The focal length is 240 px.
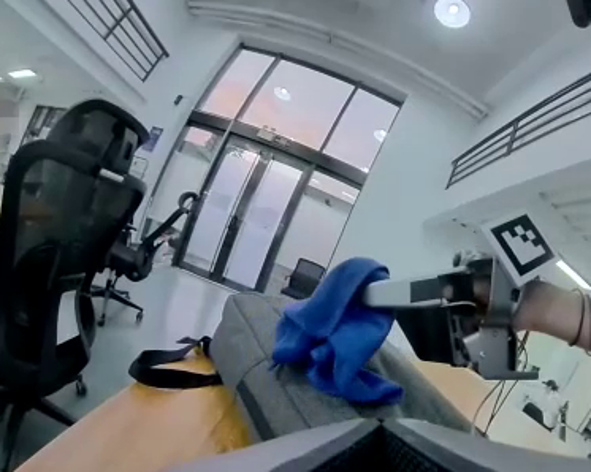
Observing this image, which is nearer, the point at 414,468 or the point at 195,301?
the point at 414,468

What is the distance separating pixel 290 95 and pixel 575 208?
4.786 metres

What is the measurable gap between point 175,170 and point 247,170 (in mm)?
1413

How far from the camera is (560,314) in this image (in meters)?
0.120

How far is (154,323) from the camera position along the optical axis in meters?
2.033

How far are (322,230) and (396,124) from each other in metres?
2.286

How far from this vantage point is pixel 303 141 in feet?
14.447

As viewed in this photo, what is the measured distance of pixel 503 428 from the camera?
31.6 cm

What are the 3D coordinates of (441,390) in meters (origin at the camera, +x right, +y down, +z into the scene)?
(0.411, 0.450, 0.513)

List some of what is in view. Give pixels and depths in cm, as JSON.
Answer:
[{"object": "backpack", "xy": [257, 360], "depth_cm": 24.3}, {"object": "cloth", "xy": [335, 330], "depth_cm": 20.2}]

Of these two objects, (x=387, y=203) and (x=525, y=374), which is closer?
(x=525, y=374)

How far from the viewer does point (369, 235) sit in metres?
3.786

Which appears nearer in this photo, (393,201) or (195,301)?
(195,301)

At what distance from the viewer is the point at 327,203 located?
425.8 cm

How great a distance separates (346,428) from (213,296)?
3720 mm

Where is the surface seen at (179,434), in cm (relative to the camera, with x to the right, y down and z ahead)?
(-14.2, 19.7, 20.5)

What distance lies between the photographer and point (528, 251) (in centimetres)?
14.5

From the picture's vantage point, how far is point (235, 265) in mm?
4356
